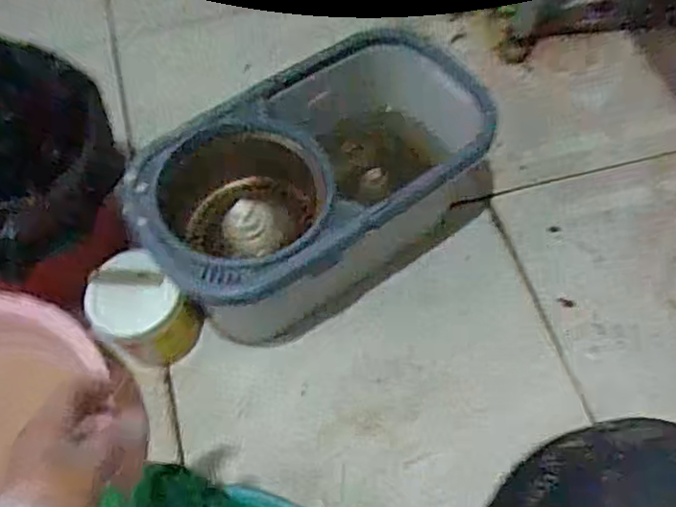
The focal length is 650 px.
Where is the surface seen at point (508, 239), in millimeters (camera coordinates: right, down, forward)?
(242, -20, 929)

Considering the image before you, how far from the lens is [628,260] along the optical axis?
0.92 metres

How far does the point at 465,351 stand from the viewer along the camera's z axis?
842 mm

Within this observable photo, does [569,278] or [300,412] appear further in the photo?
[569,278]

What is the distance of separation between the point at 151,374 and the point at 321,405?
0.712 ft

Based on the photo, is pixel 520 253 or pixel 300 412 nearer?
pixel 300 412

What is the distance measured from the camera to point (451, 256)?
2.993ft

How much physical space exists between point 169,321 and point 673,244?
0.70 meters

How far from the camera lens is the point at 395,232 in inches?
36.15

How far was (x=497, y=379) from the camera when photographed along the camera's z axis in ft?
2.72

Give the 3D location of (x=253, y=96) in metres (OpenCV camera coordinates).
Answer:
(-0.104, -0.194, 0.808)

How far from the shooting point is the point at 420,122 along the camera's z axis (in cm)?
91.9

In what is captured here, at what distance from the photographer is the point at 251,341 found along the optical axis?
2.779 feet

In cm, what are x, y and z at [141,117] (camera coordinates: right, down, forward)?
(-31.2, -21.6, 104.0)

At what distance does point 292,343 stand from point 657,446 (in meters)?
0.54

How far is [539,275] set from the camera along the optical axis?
2.977ft

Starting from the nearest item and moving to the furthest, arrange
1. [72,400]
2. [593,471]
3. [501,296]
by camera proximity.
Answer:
[593,471]
[72,400]
[501,296]

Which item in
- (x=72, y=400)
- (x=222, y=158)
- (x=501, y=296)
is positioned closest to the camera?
(x=72, y=400)

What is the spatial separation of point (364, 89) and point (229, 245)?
29.0 centimetres

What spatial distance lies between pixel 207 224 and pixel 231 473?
0.30 meters

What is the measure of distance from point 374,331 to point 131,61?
2.069ft

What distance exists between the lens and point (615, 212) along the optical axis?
0.95m

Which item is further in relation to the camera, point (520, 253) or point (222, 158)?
point (520, 253)
